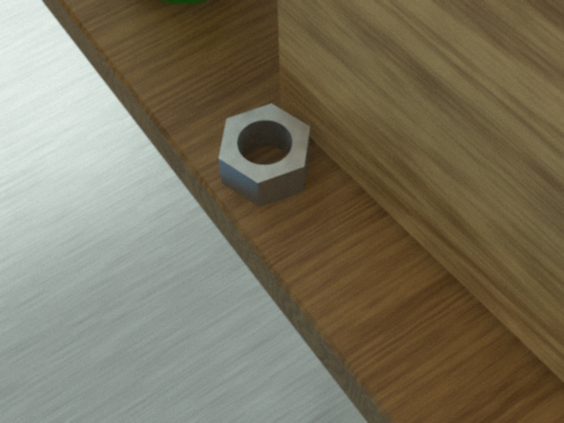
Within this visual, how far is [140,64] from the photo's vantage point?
0.513 metres

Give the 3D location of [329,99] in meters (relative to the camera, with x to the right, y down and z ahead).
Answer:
(0.020, -0.049, 0.444)

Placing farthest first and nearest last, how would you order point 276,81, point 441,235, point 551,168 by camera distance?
point 276,81 → point 441,235 → point 551,168

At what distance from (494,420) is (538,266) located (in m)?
0.071

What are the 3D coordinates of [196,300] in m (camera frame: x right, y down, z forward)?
(-0.102, 0.107, 1.223)

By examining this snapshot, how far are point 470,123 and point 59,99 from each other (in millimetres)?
1097

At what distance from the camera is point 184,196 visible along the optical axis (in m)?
1.302

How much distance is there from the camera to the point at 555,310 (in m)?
0.389

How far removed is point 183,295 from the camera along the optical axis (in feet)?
4.025

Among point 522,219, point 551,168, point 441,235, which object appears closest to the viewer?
point 551,168

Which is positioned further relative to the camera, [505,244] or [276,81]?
[276,81]

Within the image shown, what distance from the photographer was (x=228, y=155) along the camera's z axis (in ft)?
1.502

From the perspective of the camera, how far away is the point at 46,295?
1.230 meters

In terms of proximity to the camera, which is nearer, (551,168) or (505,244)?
(551,168)

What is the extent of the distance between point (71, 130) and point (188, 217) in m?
0.211

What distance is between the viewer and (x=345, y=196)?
46.9 centimetres

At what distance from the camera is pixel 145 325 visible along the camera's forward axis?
1.207 m

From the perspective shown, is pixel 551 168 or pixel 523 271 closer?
pixel 551 168

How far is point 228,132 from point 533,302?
0.511 ft

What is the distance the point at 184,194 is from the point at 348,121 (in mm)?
876

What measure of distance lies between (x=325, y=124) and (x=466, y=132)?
0.345 ft

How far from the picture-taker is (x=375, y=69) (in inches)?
15.58

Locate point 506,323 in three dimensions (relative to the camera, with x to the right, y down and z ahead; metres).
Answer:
(0.094, 0.047, 0.428)
